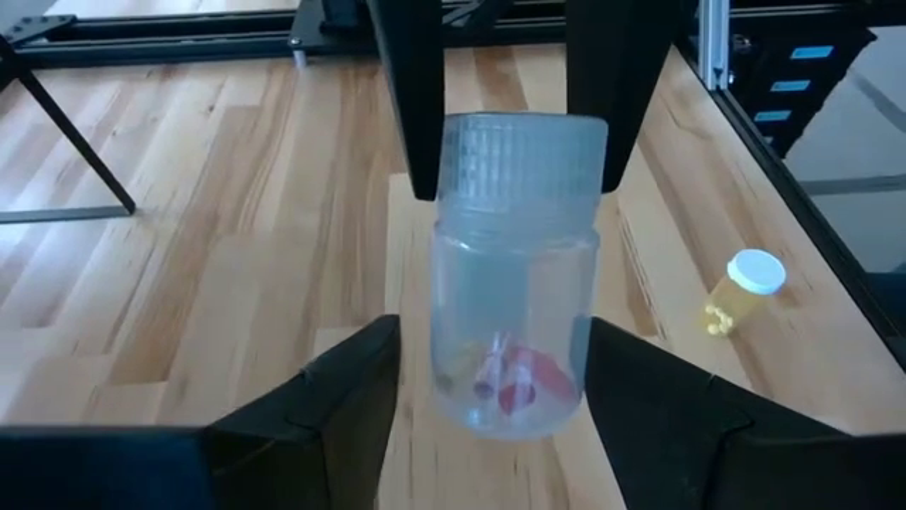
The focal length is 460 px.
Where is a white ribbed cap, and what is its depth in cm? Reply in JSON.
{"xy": [520, 157], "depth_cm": 8.4}
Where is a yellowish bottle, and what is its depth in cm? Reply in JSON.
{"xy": [753, 281], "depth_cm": 24.6}
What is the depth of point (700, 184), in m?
0.376
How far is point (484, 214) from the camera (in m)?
0.088
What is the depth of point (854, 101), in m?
1.909
